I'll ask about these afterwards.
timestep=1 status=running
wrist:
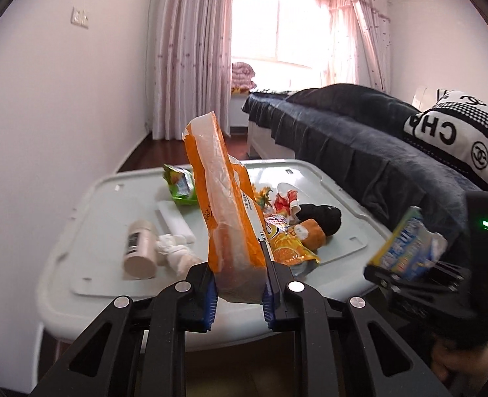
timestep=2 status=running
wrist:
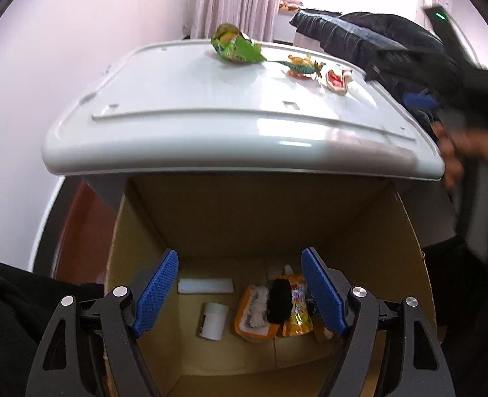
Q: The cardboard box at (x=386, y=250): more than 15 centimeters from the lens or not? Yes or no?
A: Yes.
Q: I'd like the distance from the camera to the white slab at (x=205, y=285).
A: 40.9 centimeters.
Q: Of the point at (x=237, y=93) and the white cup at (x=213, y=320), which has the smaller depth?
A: The point at (x=237, y=93).
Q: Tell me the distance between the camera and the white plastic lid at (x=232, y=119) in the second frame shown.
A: 19.4 centimeters.
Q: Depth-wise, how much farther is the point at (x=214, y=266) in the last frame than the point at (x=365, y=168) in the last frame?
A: 24.9 centimeters.
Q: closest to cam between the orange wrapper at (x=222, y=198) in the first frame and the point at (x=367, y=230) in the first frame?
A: The orange wrapper at (x=222, y=198) in the first frame.
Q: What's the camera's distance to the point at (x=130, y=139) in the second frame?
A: 15.6 centimeters.
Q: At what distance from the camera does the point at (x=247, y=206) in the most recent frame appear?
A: 26.2 centimeters.
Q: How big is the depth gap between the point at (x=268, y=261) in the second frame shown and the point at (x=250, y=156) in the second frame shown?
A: 28.8 centimeters.
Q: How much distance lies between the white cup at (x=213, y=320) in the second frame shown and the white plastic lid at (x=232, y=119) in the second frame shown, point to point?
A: 35.8 centimeters.
